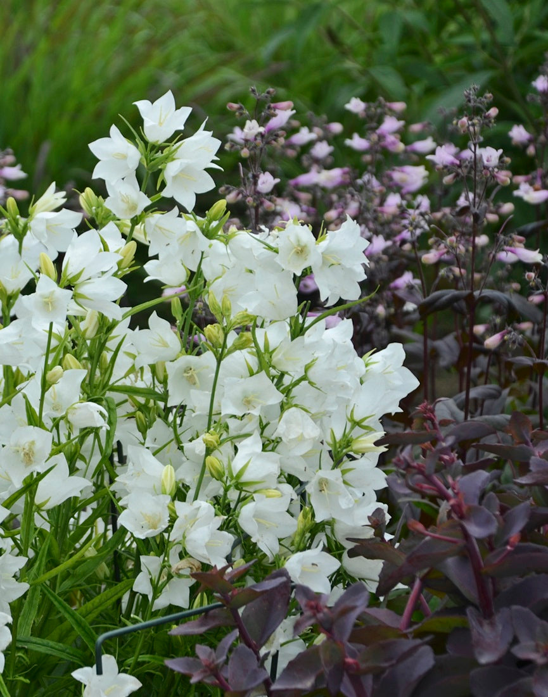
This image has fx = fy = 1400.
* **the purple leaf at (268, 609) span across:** 0.9 in
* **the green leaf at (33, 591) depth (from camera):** 39.0 in
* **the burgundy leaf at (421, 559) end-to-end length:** 2.2 in
